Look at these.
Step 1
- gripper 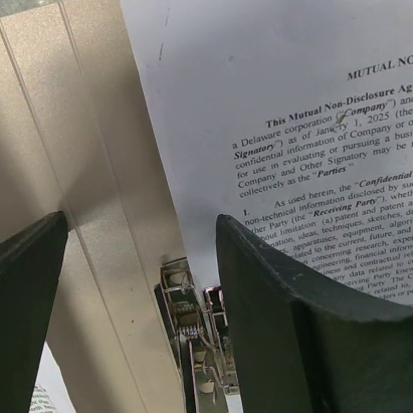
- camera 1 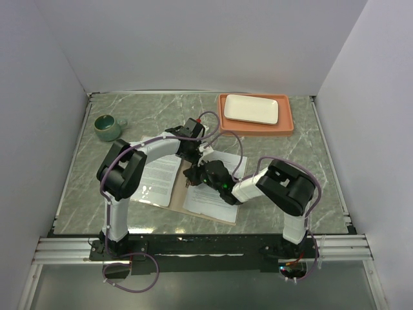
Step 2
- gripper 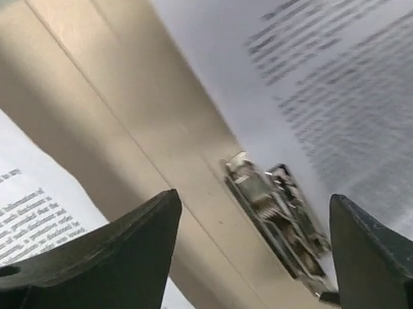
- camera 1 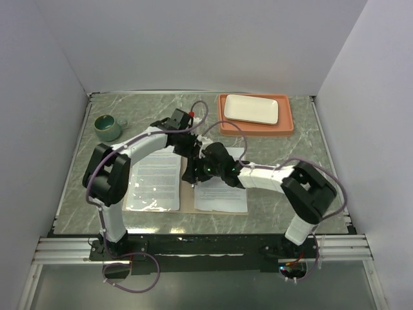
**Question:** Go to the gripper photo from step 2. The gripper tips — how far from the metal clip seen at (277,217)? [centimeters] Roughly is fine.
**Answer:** 7 centimeters

